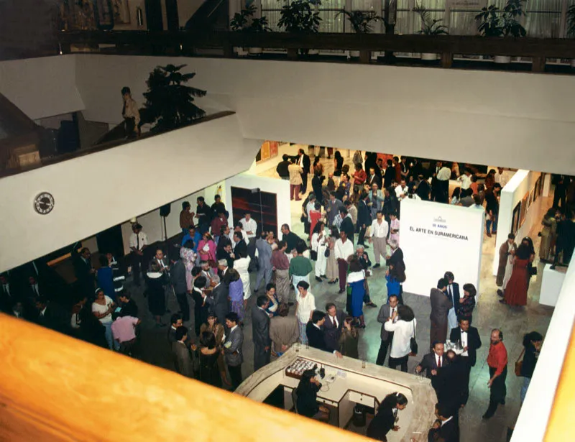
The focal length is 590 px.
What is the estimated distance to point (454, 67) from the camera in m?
9.87

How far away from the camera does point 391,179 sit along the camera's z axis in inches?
588

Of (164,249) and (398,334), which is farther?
(164,249)

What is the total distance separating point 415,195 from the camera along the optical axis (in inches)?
522

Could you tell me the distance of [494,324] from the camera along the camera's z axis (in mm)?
9555

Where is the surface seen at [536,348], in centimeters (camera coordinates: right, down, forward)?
(274, 141, 650)

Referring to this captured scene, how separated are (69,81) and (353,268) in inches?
350

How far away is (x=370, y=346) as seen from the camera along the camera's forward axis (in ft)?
29.3

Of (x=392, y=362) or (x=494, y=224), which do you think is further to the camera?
(x=494, y=224)

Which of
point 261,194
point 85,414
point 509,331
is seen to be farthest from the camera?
point 261,194

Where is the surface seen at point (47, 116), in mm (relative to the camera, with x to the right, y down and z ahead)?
(-5530, -2404, 13641)

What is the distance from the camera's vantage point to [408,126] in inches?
417

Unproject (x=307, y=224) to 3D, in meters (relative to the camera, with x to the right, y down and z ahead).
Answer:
(0.44, 0.08, 12.63)

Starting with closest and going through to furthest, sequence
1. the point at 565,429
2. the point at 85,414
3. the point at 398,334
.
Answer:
the point at 565,429 < the point at 85,414 < the point at 398,334

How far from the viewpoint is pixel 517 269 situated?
9.78 m

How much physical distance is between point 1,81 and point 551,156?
35.4 feet

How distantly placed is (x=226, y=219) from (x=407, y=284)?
3.84 meters

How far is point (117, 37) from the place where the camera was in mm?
13031

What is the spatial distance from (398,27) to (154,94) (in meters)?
7.12

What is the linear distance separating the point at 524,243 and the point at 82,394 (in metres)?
9.65

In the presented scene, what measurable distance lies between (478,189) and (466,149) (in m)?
4.41

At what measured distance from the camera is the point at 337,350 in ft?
24.2

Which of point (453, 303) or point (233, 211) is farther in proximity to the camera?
point (233, 211)
